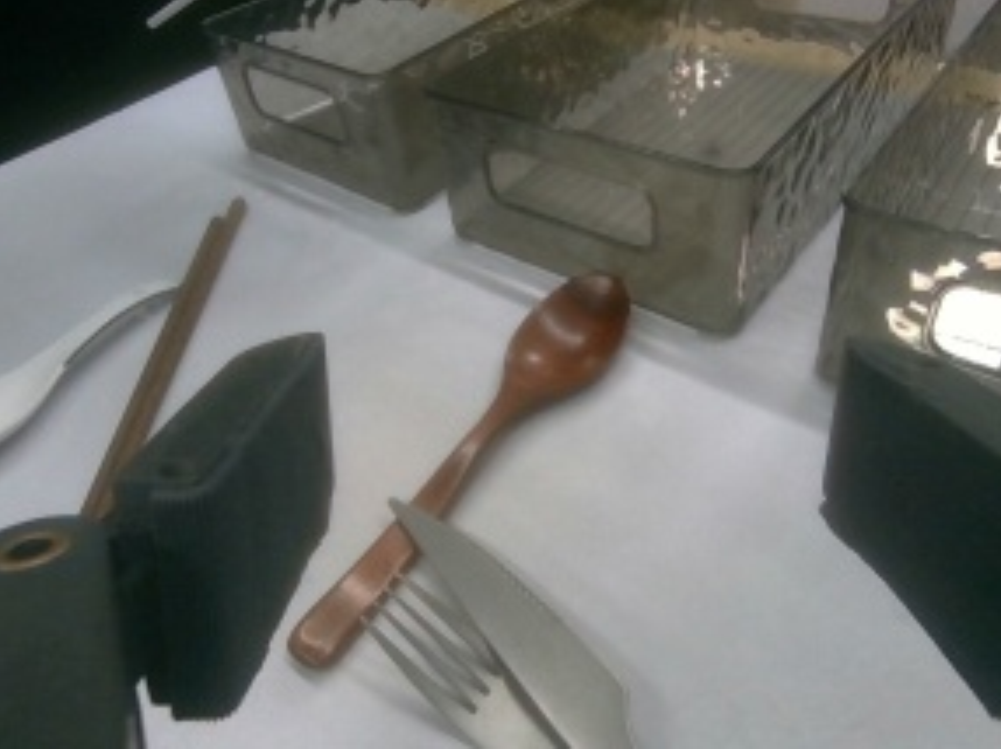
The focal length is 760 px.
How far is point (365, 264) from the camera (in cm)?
37.0
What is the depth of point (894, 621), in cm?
21.3
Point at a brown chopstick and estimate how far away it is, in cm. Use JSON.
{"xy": [148, 400], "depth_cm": 31.1}
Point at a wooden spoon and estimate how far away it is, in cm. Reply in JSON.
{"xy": [568, 334], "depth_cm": 29.1}
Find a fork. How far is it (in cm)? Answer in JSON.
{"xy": [456, 670], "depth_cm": 21.5}
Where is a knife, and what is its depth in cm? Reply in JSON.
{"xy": [575, 691], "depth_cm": 20.0}
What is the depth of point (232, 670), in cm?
6.7
